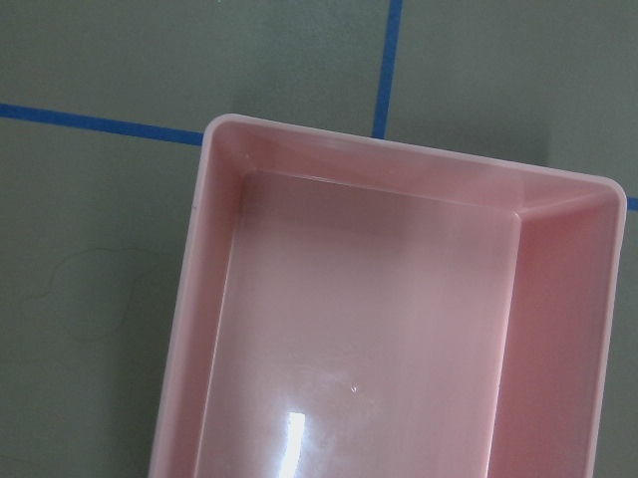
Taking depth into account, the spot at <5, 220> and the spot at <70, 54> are 0.143 meters apart.
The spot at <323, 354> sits 0.368 meters from the camera.
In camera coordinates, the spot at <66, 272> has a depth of 0.363 meters.
